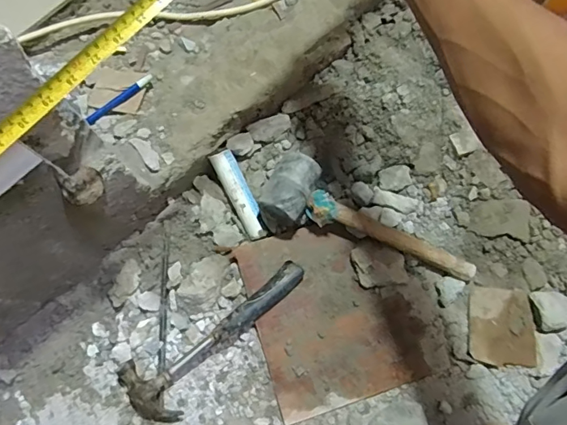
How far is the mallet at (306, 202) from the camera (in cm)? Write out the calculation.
Edges: (282, 157), (470, 281)
Real size across the view ≈ 30.0 cm
Apparent size = sqrt((470 - 282)^2 + (281 - 157)^2) = 225 px
Focal length ≈ 450 px
Depth = focal length * real size / apparent size = 450 * 30.0 / 225 = 60.0 cm
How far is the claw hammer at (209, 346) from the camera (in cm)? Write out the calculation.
Edges: (121, 384), (303, 269)
Real size across the view ≈ 28.0 cm
Apparent size = sqrt((303 - 121)^2 + (384 - 269)^2) = 215 px
Depth = focal length * real size / apparent size = 450 * 28.0 / 215 = 58.6 cm
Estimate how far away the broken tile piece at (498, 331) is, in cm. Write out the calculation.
Edges: (497, 287), (497, 367)
Real size across the view ≈ 10.7 cm
Apparent size = 367 - 287 = 80 px
Depth = focal length * real size / apparent size = 450 * 10.7 / 80 = 60.2 cm
